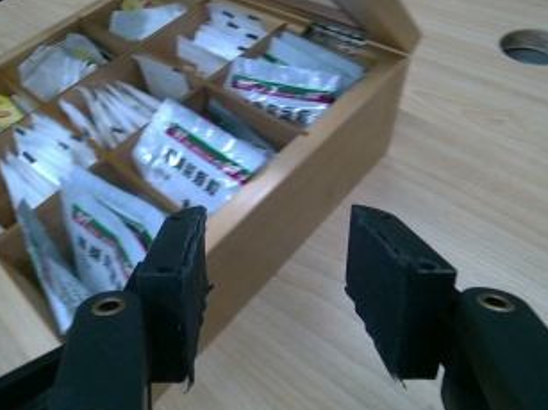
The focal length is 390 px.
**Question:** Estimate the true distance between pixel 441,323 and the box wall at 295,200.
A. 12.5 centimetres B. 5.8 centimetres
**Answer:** A

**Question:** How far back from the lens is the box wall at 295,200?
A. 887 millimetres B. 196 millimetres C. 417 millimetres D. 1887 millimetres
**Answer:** B

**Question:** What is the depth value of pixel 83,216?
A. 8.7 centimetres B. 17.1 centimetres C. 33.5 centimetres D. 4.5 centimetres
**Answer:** B

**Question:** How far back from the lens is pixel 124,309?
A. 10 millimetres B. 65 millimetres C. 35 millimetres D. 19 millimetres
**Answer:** B

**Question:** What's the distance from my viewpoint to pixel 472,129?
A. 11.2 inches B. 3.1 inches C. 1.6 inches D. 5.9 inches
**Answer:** A

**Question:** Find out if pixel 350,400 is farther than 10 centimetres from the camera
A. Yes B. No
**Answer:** A

